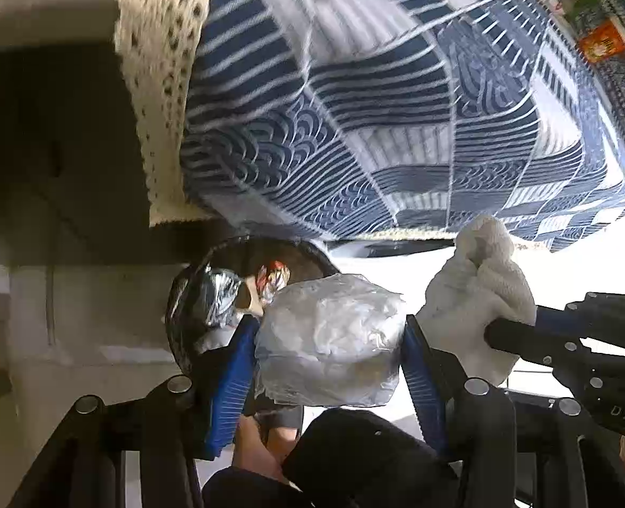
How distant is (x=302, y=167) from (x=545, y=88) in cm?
22.6

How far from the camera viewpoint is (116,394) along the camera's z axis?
0.725m

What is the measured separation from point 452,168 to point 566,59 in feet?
1.036

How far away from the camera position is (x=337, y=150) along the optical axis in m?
0.222

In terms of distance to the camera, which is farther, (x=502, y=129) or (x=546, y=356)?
(x=502, y=129)

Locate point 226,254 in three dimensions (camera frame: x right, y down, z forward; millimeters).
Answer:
(-123, 1, 460)

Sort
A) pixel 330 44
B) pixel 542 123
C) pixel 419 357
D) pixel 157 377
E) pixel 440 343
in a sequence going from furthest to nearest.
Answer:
1. pixel 157 377
2. pixel 542 123
3. pixel 440 343
4. pixel 330 44
5. pixel 419 357

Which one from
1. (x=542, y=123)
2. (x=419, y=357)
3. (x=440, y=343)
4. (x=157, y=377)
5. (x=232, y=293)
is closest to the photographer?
(x=419, y=357)

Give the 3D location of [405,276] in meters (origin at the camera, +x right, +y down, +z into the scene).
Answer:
(0.321, 0.081, 1.103)

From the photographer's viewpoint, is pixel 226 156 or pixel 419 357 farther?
pixel 226 156

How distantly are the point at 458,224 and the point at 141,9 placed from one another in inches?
18.17

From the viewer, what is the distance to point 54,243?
0.711 metres

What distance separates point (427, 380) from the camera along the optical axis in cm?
8.4

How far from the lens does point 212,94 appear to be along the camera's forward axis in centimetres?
13.1

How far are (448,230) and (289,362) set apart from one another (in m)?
0.449

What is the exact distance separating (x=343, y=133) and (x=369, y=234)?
263 mm

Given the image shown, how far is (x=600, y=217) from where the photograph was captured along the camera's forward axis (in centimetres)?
51.3

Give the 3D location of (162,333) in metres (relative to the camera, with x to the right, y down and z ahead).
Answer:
(-0.410, 0.219, 0.812)

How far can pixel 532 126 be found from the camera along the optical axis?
0.619ft

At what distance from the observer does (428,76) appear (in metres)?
0.143

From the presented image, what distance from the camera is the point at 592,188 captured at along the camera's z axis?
0.311 metres

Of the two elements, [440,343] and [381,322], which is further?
[440,343]

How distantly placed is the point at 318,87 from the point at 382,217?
27.0 centimetres
